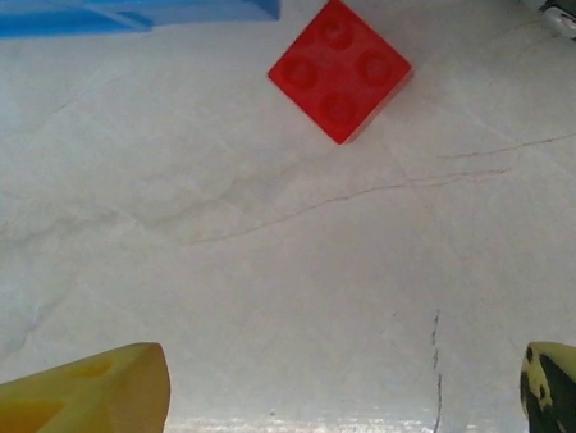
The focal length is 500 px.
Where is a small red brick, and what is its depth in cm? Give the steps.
Pixel: (339, 68)
Endpoints: (299, 35), (380, 110)
Size in pixels = √((380 - 299)² + (110 - 35)²) = 110 px
Real size ≈ 3.3 cm
Distance from the camera = focal length · real size / size in pixels = 500 · 3.3 / 110 = 15.0 cm
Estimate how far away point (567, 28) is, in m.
0.129
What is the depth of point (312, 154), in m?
0.171
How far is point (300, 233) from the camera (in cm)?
17.5
